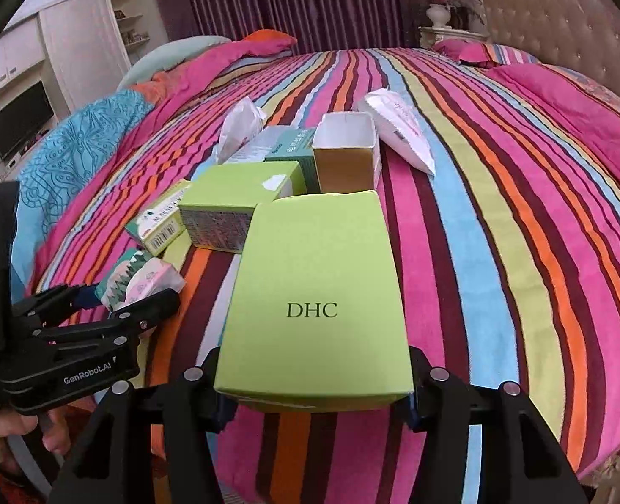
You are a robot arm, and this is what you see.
Query: Could you estimate how far the lime-green DHC box is from the camera in millimetres? Leave out the unit.
Result: 82
Query: Is an open gold-sided box visible?
Result: Yes.
